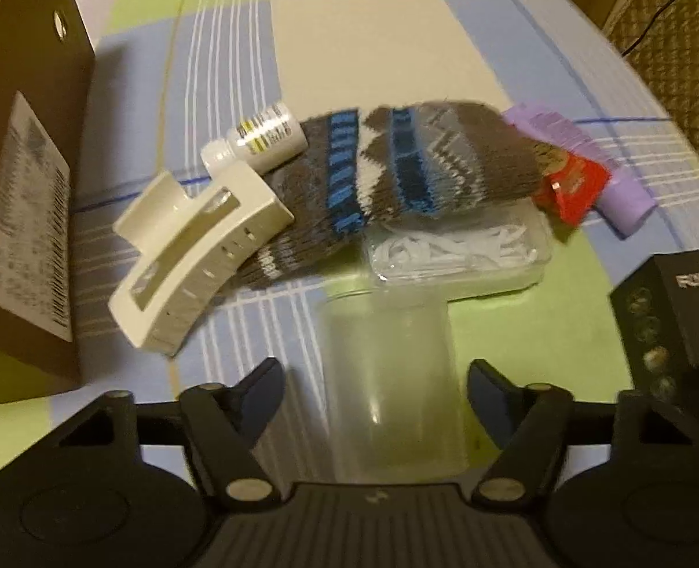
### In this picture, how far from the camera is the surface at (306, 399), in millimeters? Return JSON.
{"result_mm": 173}

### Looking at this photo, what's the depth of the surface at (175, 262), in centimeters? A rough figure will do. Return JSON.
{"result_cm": 16}

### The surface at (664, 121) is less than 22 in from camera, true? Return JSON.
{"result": true}

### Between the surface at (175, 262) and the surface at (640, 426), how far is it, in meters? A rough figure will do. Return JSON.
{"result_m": 0.16}

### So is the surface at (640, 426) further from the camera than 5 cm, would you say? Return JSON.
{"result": true}

